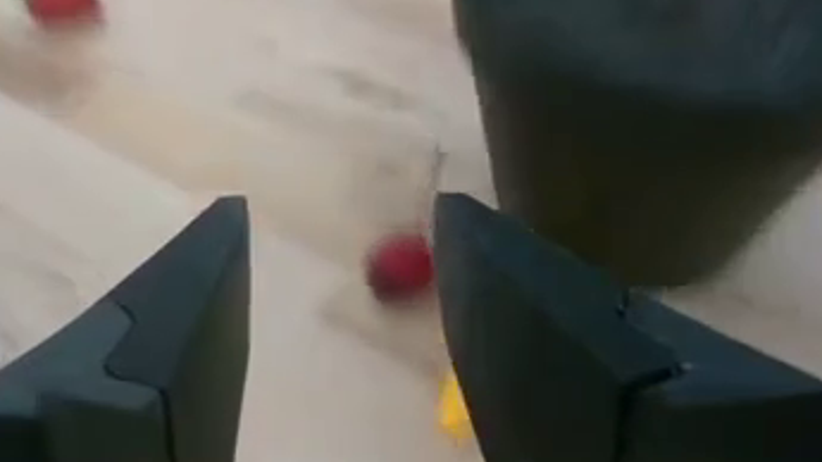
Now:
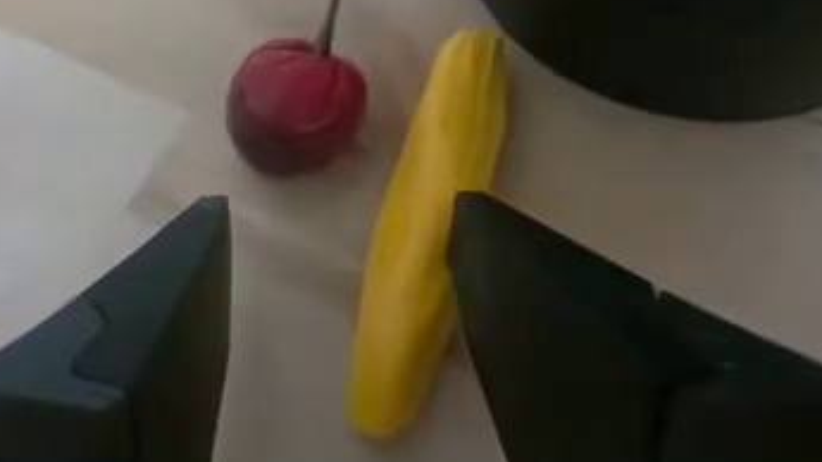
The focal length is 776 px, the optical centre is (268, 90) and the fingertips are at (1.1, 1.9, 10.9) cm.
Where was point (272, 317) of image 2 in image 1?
[381, 382]
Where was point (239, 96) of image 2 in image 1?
[371, 260]
